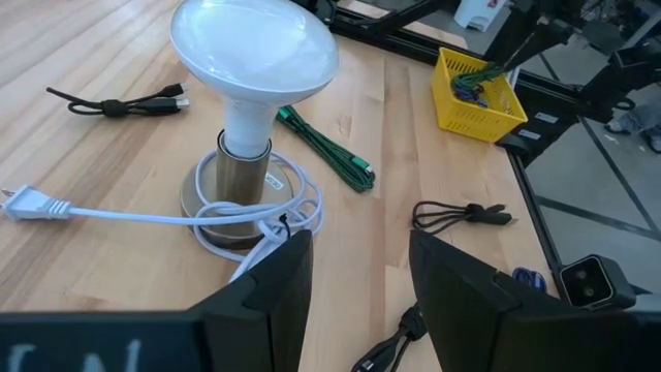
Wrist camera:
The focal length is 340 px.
[INFO] fingertip line-up move for the white lamp: Left 52 mm, up 66 mm.
[INFO] jaw tips to the yellow basket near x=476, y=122 forward along the approach axis: 366 mm.
[INFO] L/R of the yellow basket w.r.t. gripper: Right.
[INFO] distance from camera to the white lamp: 178 mm.
